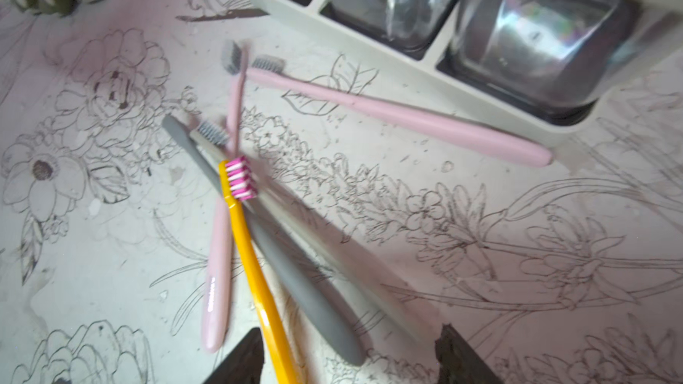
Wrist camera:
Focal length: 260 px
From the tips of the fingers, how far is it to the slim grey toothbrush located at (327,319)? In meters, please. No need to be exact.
0.04
